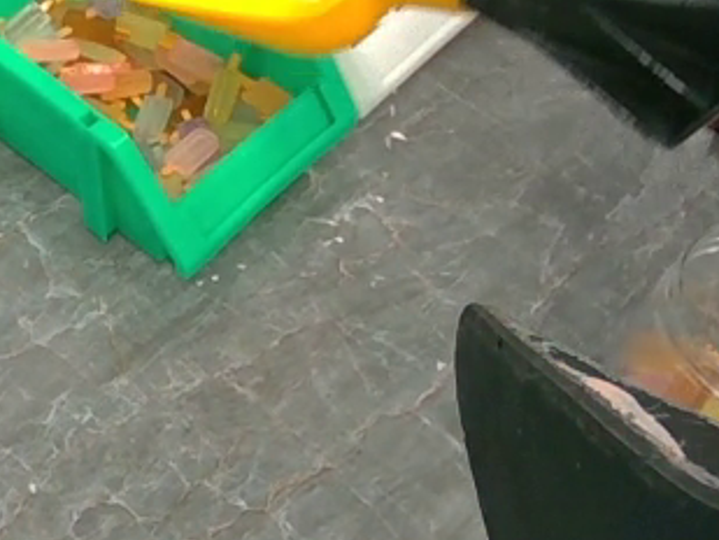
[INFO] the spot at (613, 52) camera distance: 0.316 metres
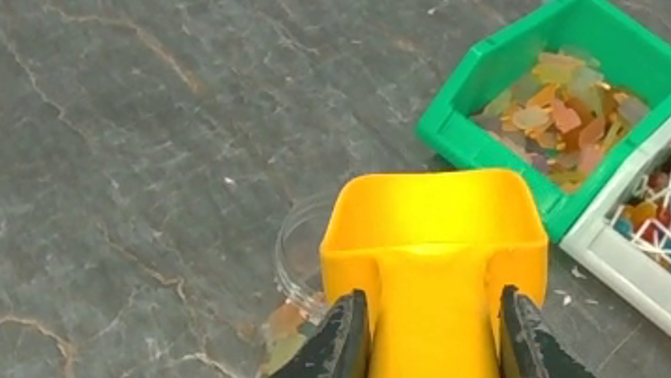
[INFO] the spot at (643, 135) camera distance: 0.489 metres
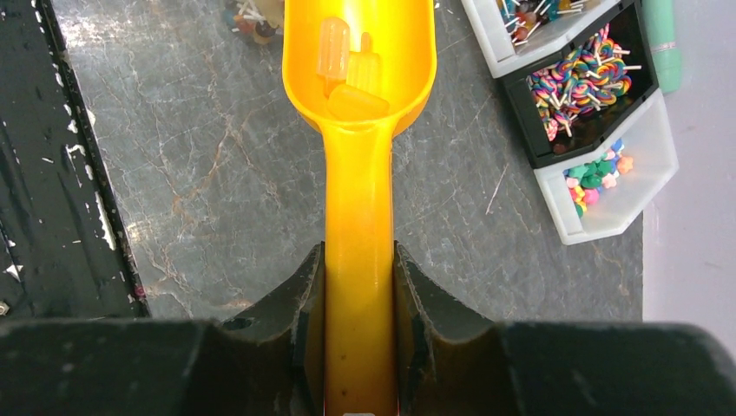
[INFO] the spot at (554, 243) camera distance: 0.522 metres
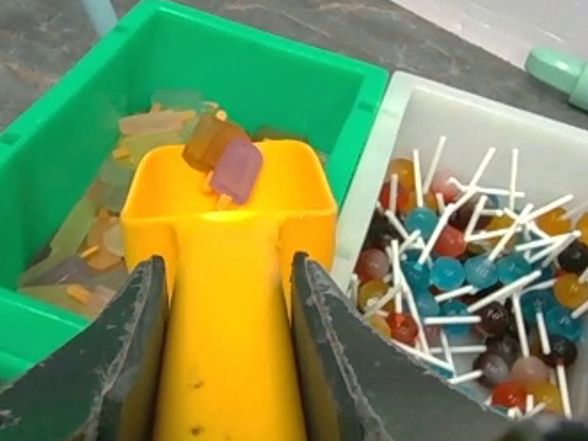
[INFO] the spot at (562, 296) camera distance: 0.329 metres
